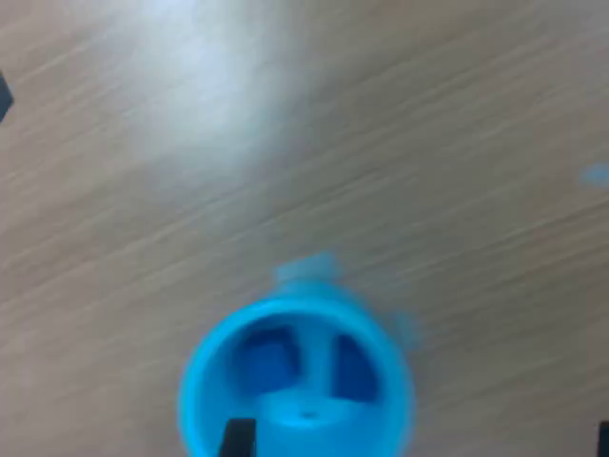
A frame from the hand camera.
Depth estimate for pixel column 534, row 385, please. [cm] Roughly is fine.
32 cm.
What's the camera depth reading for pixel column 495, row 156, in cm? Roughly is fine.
30 cm.
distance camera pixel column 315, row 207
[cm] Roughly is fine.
31 cm.
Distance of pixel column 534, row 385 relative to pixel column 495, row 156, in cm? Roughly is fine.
13 cm.
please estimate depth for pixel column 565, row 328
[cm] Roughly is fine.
31 cm.
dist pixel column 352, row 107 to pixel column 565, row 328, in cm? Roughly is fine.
16 cm.
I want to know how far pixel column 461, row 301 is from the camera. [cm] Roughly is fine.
31 cm.
